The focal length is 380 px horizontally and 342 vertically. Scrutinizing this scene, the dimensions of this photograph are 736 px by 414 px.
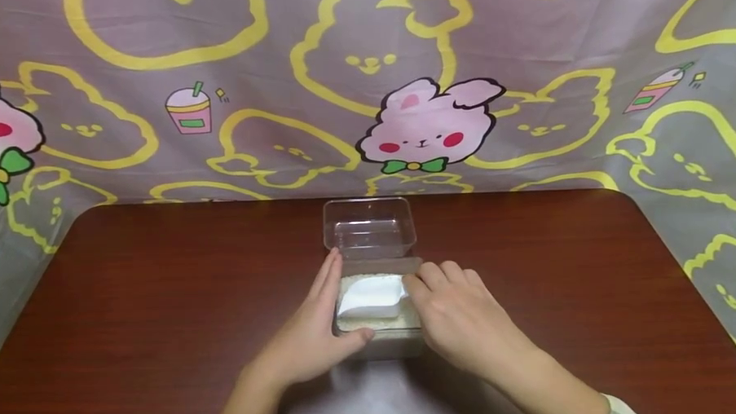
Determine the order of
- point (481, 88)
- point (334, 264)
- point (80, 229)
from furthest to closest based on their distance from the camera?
1. point (80, 229)
2. point (481, 88)
3. point (334, 264)

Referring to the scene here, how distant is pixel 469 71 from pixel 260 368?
1.426ft

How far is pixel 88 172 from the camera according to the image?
23.20 inches

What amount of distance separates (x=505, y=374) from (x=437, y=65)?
36.6 centimetres

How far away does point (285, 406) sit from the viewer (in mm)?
466

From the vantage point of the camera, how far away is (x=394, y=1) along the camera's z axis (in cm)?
39.1

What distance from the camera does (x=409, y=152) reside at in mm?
563

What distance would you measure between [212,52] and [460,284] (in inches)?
15.13

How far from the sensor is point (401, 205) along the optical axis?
0.634 meters

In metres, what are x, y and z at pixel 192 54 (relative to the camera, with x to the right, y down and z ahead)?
(-0.197, -0.189, 0.423)

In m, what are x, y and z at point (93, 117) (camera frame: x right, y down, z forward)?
(-0.356, -0.128, 0.478)

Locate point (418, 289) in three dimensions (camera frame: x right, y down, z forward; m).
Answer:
(0.051, 0.094, 0.396)

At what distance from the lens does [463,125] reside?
540 millimetres

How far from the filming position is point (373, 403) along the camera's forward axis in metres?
0.474

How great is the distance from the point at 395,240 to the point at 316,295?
24.0 cm

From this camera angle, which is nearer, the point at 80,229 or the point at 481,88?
the point at 481,88

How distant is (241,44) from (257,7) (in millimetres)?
53

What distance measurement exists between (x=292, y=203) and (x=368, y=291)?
32.1 centimetres

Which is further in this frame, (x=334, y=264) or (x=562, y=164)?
(x=562, y=164)

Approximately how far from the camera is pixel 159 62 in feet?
1.377

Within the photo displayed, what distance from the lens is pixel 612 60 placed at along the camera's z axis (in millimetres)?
456

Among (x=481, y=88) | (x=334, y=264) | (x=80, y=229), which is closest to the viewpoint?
(x=334, y=264)

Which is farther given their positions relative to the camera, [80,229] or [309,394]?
[80,229]
